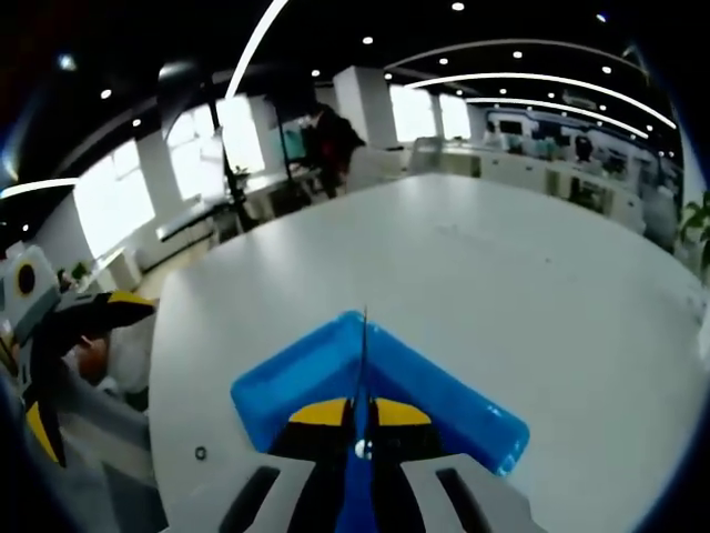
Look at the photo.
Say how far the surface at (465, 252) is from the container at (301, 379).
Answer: It comes to 0.314 m.
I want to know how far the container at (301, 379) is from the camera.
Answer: It's roughly 0.185 m from the lens.
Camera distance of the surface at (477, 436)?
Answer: It's 0.118 m away.
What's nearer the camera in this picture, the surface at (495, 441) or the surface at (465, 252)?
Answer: The surface at (495, 441) sits closer.
